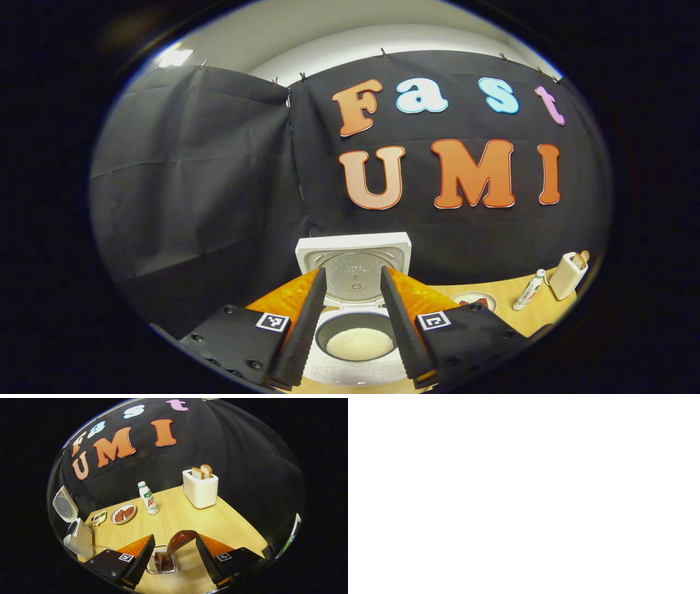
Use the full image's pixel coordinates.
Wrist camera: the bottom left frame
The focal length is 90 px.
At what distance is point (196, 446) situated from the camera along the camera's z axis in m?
0.591

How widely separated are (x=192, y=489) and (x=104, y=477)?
2.330ft

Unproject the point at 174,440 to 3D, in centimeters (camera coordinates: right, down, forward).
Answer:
(-0.1, -49.8, 53.1)

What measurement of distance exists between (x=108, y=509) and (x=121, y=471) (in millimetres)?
406

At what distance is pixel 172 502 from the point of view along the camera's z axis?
529 millimetres

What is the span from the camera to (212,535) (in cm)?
27.5

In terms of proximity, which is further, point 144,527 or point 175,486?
point 175,486

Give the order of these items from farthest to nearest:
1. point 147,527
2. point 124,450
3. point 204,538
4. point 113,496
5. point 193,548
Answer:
point 113,496, point 124,450, point 147,527, point 193,548, point 204,538

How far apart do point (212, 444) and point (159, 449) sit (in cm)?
46.1

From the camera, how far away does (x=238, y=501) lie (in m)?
0.683

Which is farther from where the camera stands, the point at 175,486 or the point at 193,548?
the point at 175,486

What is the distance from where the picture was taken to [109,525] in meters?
0.426

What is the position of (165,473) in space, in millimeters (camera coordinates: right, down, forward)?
(-74, -219, 675)

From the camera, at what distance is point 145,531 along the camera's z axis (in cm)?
35.9

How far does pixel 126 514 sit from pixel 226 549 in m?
0.547

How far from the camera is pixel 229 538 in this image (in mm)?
237

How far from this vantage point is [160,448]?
548mm
